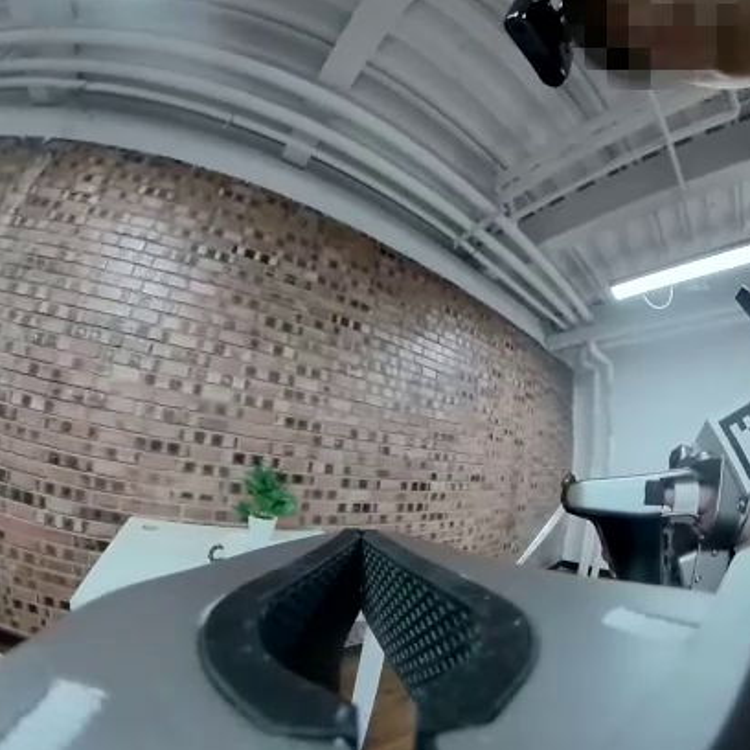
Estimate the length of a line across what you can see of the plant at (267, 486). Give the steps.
Physical size: about 18.1 cm
Edges: (267, 469), (267, 517)
Size in the image = 517 - 469 = 48 px
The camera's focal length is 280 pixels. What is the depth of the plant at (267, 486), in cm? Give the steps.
Depth = focal length * physical size / size in the image = 280 * 18.1 / 48 = 105.6 cm
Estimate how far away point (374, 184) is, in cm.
125.4
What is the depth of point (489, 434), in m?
1.86
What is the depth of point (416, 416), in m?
1.53
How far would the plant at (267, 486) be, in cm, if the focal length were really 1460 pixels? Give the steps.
Depth = focal length * physical size / size in the image = 1460 * 18.1 / 48 = 550.5 cm
